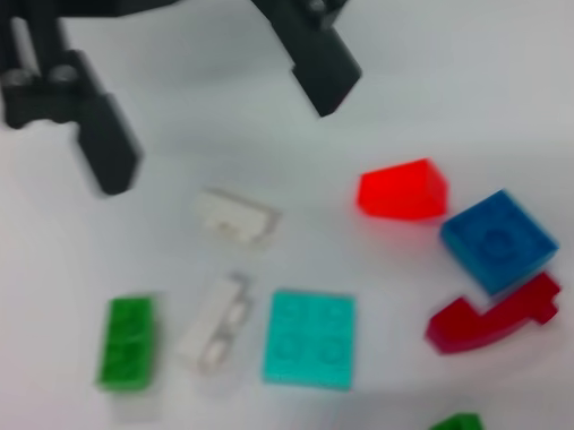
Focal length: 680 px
the red block at pixel column 407, row 191 longest dimension - 3.8 cm.
true width of the green block at pixel column 129, row 340 - 1.8 cm.
sensor-to-blue block at pixel column 497, row 242 distance - 26.9 cm.
